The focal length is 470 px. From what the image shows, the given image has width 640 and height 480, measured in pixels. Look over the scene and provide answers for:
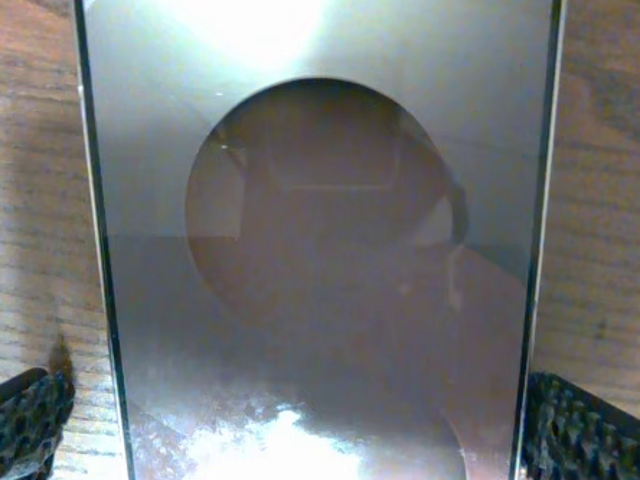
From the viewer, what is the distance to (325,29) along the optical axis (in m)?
0.079

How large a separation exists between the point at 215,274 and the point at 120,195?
0.023 m

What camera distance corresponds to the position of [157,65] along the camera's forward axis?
0.079 meters

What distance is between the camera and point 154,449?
9.6 centimetres

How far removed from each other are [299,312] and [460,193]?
0.038m

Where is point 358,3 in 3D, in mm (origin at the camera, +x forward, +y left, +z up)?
(79, -6, 40)

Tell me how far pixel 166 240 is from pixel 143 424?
0.040 m

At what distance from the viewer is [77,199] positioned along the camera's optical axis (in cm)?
8.5

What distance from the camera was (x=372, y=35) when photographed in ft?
0.263

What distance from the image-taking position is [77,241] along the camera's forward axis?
8.7 cm

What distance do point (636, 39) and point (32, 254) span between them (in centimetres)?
11.8

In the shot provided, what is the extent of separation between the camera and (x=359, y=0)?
0.258ft

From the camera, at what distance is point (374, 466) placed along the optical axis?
9.9 cm

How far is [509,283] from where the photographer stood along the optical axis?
0.093 meters

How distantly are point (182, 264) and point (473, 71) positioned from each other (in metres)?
0.063

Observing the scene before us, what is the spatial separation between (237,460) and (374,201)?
61 mm

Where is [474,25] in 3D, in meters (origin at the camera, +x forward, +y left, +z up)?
(0.081, -0.027, 0.037)

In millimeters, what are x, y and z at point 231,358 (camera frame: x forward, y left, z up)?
(92, 18, -23)
